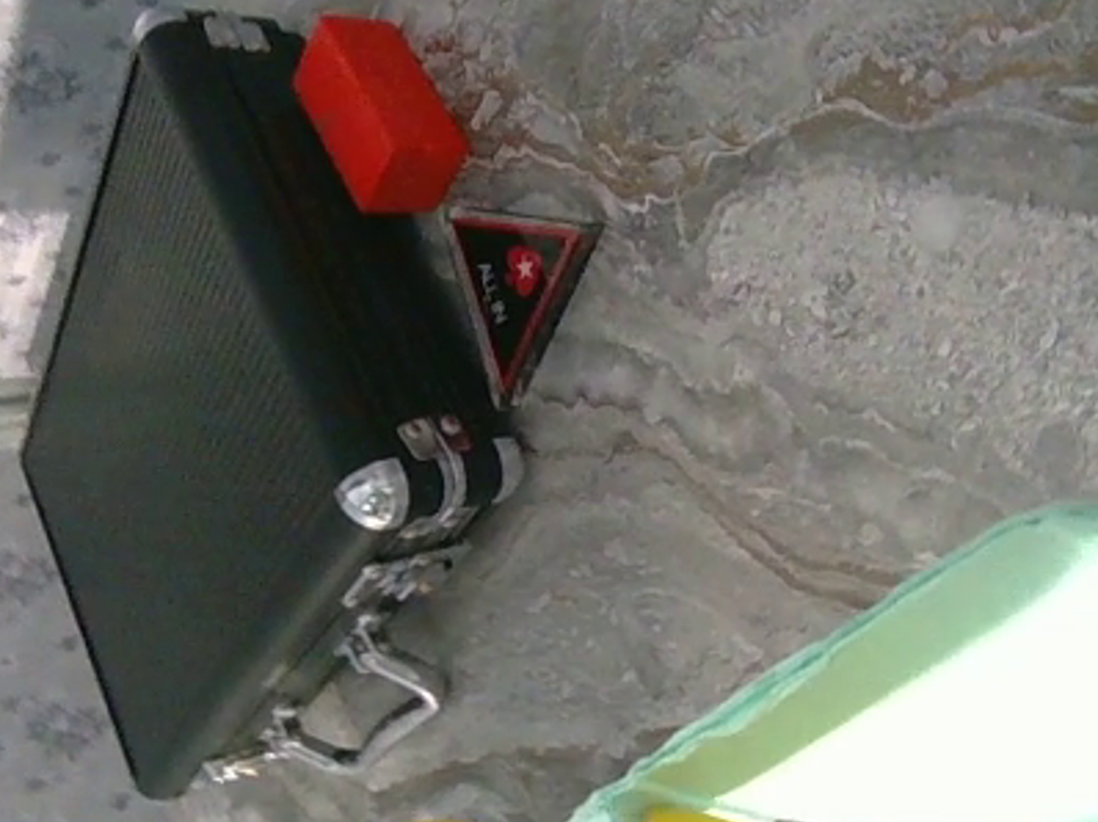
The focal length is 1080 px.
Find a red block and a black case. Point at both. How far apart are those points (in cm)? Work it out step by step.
Red block: pixel (398, 150), depth ≈ 33.0 cm
Black case: pixel (271, 445), depth ≈ 33.8 cm
Difference in the image plane ≈ 9.9 cm
Depth difference = 33.8 − 33.0 = 0.8 cm
Distance = √(difference in the image plane² + depth difference²) = √(9.9² + 0.8²) = 9.9 cm
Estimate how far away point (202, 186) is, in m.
0.346
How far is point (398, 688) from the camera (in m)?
0.434
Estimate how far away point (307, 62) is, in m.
0.356
